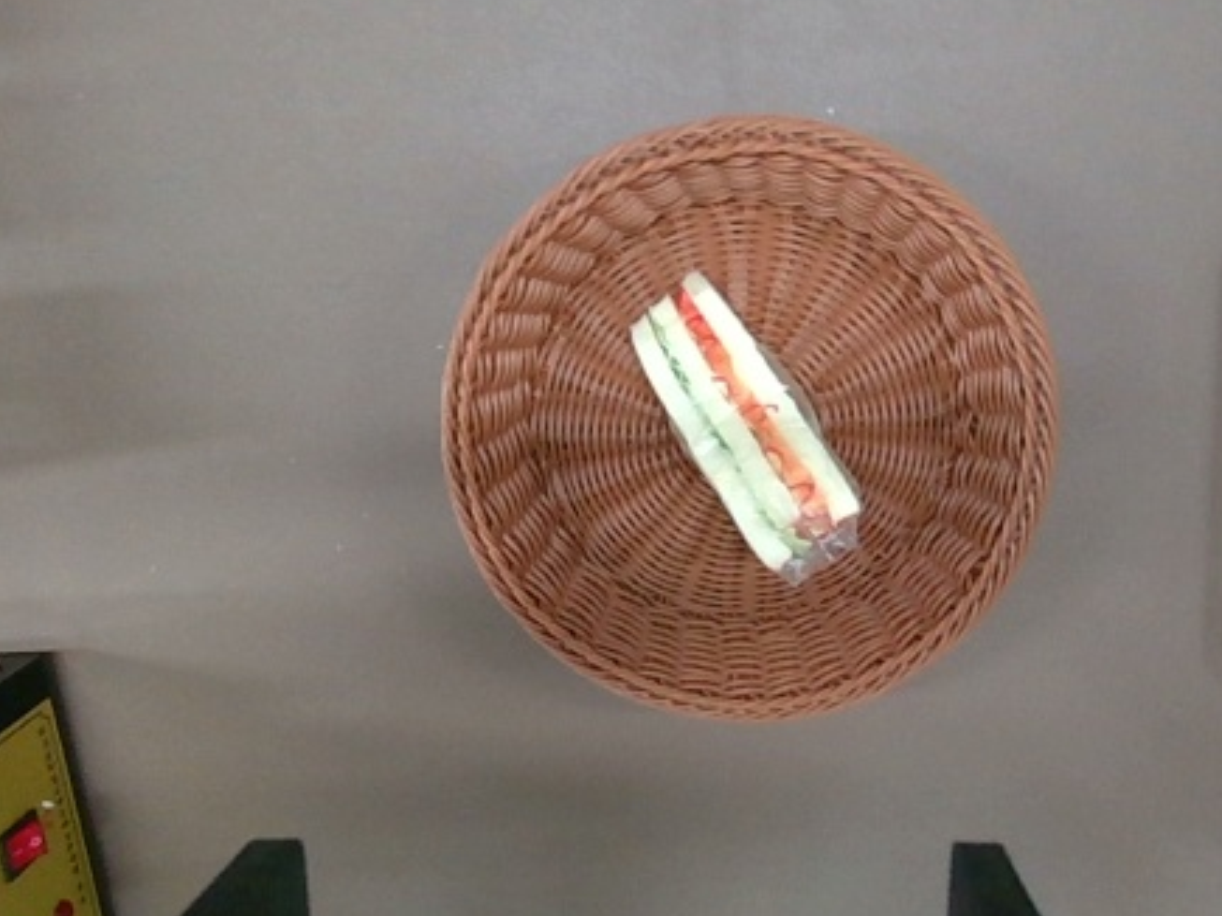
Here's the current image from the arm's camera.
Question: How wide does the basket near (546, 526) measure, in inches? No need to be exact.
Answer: 11 in

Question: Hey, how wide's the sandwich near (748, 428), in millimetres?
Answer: 53 mm

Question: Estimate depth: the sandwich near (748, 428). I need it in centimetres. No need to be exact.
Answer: 48 cm

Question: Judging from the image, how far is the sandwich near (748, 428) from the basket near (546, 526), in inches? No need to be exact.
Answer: 6 in

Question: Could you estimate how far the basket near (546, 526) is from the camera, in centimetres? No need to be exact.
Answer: 57 cm

